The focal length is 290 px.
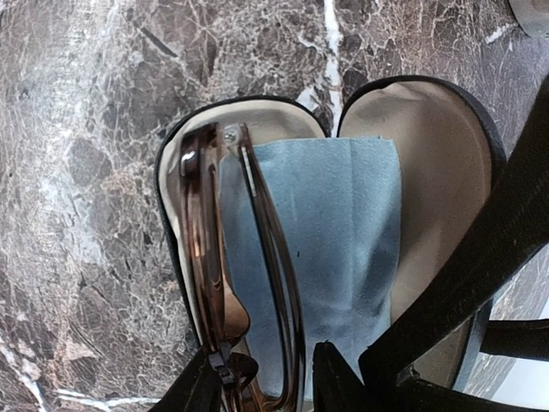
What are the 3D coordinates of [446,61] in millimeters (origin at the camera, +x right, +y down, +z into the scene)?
(98, -79, 126)

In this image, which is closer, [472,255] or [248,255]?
[472,255]

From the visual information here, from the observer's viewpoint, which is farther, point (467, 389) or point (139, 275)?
point (467, 389)

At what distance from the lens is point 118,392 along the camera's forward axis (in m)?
0.115

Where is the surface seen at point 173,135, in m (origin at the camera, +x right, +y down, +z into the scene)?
(-0.032, -0.025, 0.097)

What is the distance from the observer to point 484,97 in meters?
0.142

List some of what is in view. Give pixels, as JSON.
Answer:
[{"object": "black glasses case", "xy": [429, 112]}, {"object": "blue cloth", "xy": [343, 240]}]

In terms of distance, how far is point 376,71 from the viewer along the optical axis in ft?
0.378

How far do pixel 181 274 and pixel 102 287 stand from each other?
0.034 meters

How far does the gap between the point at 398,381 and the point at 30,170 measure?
13.1 centimetres

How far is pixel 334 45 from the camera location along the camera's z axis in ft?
0.350

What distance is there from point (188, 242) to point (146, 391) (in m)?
0.091

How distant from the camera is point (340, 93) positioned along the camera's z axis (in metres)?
0.113

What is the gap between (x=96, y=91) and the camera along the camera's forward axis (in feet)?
0.278

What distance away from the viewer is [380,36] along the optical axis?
0.367 ft

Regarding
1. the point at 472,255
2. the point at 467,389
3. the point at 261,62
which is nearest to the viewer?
the point at 472,255

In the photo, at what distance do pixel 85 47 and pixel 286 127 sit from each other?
7.9 centimetres

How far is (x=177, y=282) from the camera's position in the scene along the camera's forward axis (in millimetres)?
111
